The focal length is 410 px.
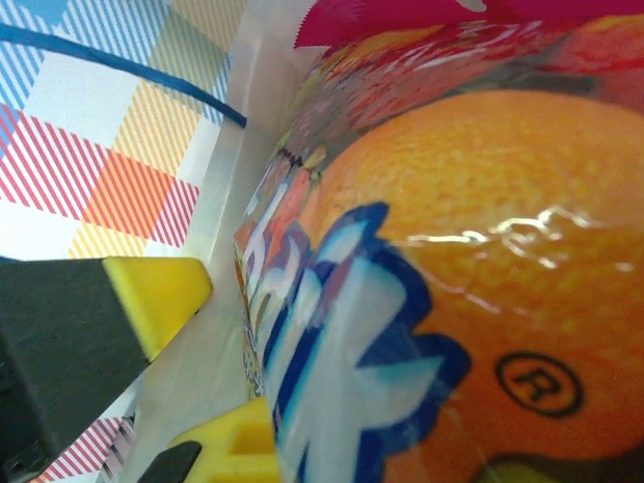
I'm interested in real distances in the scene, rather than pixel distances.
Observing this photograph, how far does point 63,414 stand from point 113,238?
16.66 inches

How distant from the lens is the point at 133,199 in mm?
495

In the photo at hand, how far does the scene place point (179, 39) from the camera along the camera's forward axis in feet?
1.559

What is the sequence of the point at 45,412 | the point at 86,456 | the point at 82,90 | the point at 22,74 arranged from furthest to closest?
1. the point at 86,456
2. the point at 82,90
3. the point at 22,74
4. the point at 45,412

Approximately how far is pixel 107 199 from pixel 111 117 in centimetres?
9.3

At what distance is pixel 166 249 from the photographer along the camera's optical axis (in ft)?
1.807

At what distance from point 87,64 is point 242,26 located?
0.205 m

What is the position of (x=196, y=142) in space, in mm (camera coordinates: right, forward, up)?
(-164, 535, 129)

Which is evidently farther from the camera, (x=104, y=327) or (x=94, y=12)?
(x=94, y=12)

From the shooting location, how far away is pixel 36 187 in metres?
0.414

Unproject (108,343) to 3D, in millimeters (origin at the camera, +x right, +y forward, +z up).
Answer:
(-64, 121, -31)

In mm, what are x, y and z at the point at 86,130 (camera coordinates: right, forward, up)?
(-252, 433, 119)

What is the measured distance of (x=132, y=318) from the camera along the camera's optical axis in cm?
12.5

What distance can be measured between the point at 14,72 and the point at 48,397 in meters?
0.390

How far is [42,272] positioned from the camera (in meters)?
0.116

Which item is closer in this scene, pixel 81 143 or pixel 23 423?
pixel 23 423

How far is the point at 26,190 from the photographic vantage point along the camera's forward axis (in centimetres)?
40.8

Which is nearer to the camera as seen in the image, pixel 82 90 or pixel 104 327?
pixel 104 327

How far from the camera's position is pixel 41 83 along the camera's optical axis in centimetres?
39.1

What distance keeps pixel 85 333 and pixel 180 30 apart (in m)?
0.457

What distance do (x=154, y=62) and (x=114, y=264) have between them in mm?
420

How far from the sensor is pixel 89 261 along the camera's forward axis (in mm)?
122

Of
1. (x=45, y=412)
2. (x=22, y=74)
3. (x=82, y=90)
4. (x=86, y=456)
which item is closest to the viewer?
(x=45, y=412)
